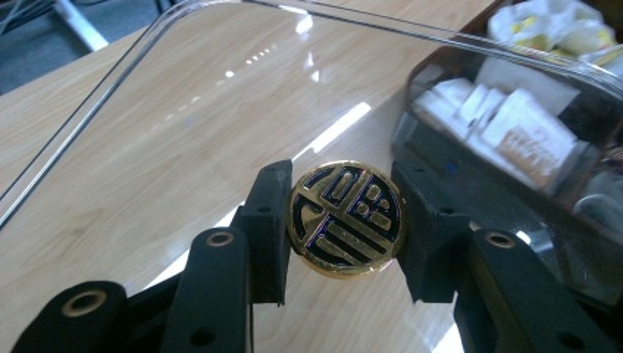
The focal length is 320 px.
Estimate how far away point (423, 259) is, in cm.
7.8
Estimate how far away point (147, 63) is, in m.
0.340
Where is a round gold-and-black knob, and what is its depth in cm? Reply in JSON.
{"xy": [347, 218], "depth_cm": 9.0}
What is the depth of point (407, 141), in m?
0.233
